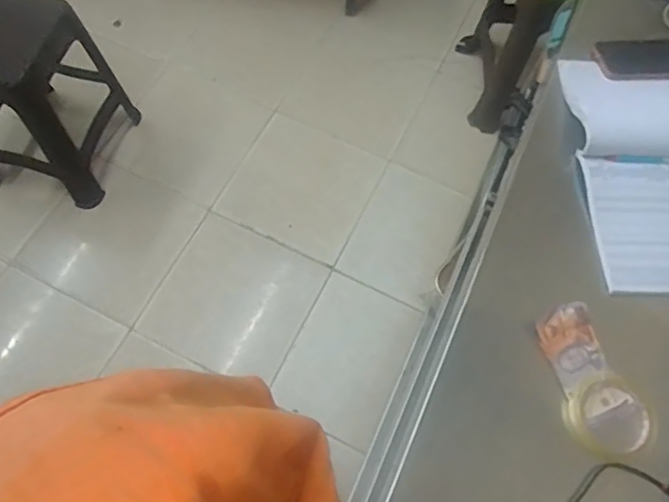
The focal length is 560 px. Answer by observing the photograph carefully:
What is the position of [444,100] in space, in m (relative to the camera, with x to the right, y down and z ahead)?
(0.344, -0.473, 1.760)

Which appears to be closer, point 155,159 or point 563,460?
point 563,460

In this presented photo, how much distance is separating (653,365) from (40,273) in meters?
1.374

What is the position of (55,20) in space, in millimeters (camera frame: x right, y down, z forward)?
(-594, -490, 1143)

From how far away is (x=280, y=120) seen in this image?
1.696 m

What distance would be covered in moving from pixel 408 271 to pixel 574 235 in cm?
74.8

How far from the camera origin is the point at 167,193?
148.0 centimetres

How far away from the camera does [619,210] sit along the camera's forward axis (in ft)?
2.536

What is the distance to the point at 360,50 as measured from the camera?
1861 millimetres

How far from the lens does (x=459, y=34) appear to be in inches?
74.88

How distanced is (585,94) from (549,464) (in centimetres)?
50.7

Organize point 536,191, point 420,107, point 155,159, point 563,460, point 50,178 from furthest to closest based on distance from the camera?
point 420,107, point 155,159, point 50,178, point 536,191, point 563,460

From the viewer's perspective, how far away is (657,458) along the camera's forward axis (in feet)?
2.096

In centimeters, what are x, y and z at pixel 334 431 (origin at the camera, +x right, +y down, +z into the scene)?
(0.0, 44.0, 136.9)

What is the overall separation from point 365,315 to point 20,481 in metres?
1.282

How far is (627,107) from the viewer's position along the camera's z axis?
0.817 m

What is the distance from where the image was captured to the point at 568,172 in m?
0.778

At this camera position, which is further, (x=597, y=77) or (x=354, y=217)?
(x=354, y=217)

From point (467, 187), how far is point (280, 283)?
2.030 ft

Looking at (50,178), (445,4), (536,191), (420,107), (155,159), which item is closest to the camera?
(536,191)

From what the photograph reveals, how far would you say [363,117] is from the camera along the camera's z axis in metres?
1.768

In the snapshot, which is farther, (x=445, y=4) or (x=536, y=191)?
(x=445, y=4)

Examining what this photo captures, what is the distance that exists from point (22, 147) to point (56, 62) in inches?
12.15
